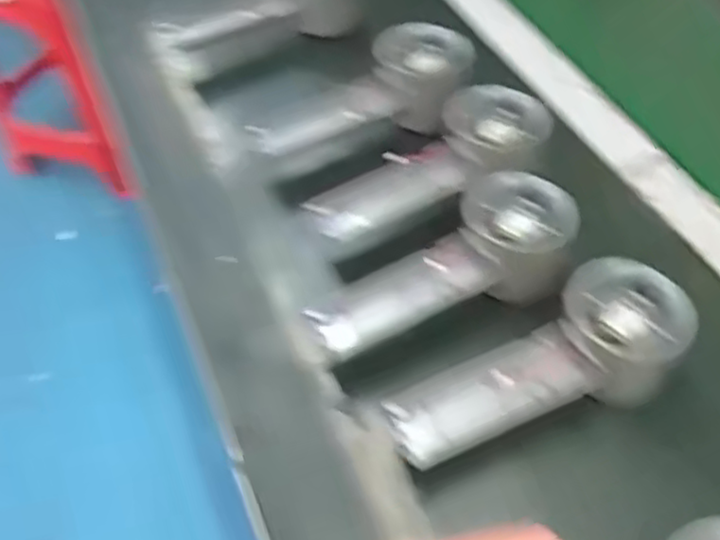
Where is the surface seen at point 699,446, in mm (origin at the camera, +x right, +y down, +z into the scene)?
(228, 119, 453)

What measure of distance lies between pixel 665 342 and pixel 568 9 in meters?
0.429

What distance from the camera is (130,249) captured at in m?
1.398

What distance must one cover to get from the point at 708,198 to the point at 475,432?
0.792 ft

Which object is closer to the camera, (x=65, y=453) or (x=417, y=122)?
(x=417, y=122)

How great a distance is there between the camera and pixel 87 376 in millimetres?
1432

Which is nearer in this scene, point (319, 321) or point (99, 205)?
point (319, 321)

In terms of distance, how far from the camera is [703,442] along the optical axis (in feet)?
1.481

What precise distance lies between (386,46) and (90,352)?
109.4 cm

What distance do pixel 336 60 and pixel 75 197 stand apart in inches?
36.49

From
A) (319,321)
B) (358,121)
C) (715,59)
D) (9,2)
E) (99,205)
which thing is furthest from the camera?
(99,205)

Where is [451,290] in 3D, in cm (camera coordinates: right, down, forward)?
(5.3, 1.2, 39.8)

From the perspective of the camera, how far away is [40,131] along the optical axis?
4.463 feet

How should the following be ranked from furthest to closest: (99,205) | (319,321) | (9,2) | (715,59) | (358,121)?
1. (99,205)
2. (9,2)
3. (715,59)
4. (358,121)
5. (319,321)

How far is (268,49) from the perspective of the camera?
1.973ft

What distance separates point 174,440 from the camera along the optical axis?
4.759ft

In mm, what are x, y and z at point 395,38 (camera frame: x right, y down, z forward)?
(27, -167, 514)

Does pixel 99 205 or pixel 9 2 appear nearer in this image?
pixel 9 2

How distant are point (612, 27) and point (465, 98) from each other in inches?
11.38

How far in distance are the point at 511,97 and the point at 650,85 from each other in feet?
1.080

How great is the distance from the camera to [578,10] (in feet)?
2.164

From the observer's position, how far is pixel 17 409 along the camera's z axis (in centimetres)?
141.5

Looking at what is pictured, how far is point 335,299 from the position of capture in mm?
408
